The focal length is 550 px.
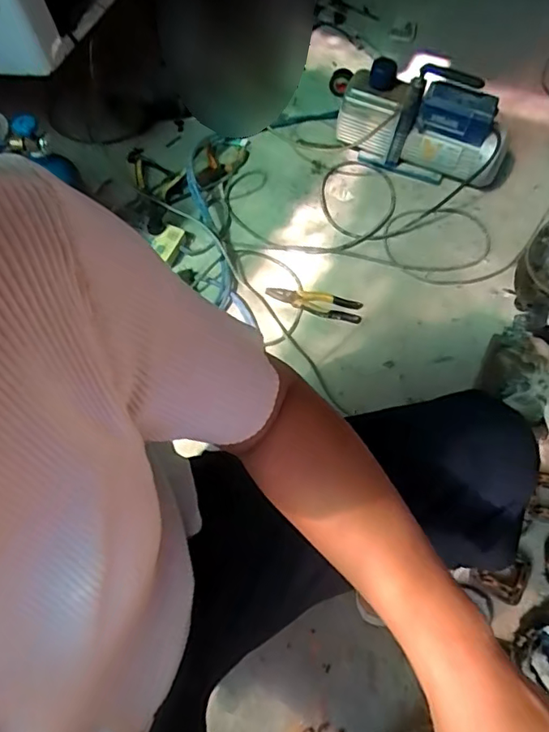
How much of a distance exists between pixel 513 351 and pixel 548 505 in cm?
29.8

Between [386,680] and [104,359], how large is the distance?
0.766 metres

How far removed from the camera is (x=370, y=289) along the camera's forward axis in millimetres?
1157

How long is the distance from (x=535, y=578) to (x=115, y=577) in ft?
2.758

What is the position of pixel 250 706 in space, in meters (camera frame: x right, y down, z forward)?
(-0.035, 0.502, 0.825)

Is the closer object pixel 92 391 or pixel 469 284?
pixel 92 391

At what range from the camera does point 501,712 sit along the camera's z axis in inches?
10.86

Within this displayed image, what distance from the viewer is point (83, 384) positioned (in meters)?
0.229

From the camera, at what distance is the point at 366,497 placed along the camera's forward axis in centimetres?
33.8

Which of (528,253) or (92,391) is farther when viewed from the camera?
(528,253)

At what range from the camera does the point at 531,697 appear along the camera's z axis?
0.282 meters

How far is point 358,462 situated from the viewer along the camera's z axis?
354 mm

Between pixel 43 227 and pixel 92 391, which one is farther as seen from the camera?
pixel 92 391

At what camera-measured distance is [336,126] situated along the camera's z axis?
1300 mm

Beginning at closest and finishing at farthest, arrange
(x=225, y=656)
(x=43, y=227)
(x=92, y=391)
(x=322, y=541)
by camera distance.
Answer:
(x=43, y=227)
(x=92, y=391)
(x=322, y=541)
(x=225, y=656)

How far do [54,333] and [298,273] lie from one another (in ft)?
3.243

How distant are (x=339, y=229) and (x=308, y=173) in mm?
174

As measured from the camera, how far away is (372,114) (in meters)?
1.173

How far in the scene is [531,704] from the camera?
0.278 metres

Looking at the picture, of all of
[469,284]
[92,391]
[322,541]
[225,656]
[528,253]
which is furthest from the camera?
[469,284]

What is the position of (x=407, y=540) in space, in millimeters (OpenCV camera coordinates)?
(78, 102, 327)

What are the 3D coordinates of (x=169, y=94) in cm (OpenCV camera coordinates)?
(-25.0, -64.8, 129.7)

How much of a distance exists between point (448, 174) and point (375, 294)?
0.366 meters
